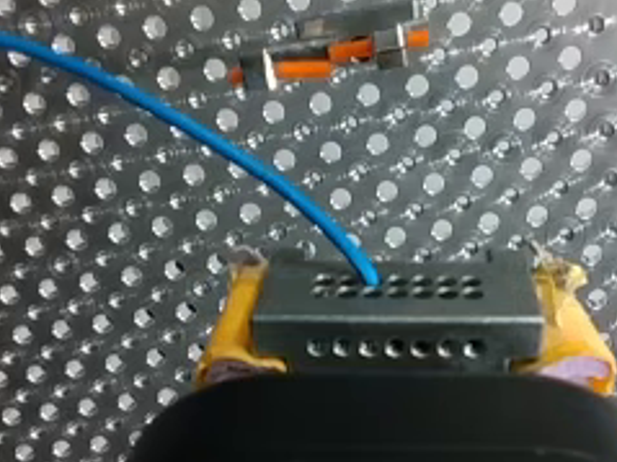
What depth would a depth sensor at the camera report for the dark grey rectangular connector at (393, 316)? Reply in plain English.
Its depth is about 0.113 m.
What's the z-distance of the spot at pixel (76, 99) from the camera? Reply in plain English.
It's roughly 0.345 m from the lens.
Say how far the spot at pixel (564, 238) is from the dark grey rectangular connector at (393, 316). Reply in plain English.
About 0.228 m.
